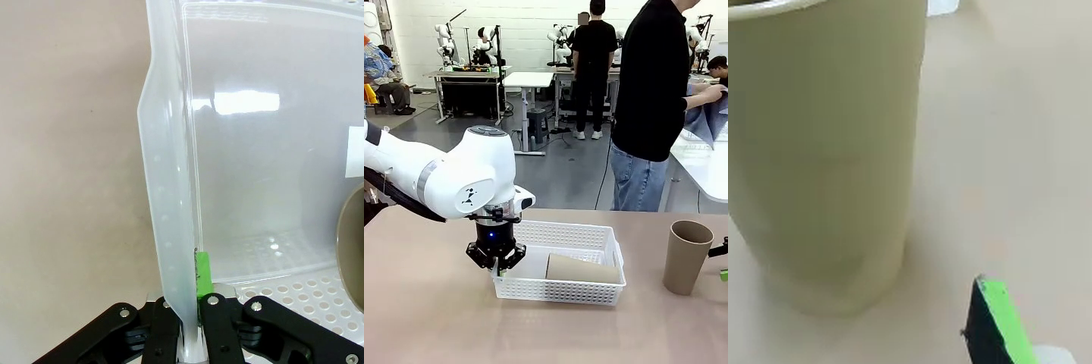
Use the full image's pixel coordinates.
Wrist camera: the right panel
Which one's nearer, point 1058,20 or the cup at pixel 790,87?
The cup at pixel 790,87, by the look of it.
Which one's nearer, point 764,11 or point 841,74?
Point 764,11, by the look of it.
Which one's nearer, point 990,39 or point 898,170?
Point 898,170, by the look of it.
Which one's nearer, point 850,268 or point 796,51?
Point 796,51, by the look of it.
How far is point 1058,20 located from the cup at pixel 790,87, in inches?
Just about 11.3in.
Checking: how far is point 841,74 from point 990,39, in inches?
Roughly 9.6in in a straight line.
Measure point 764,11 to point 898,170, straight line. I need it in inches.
They're about 3.2in apart.
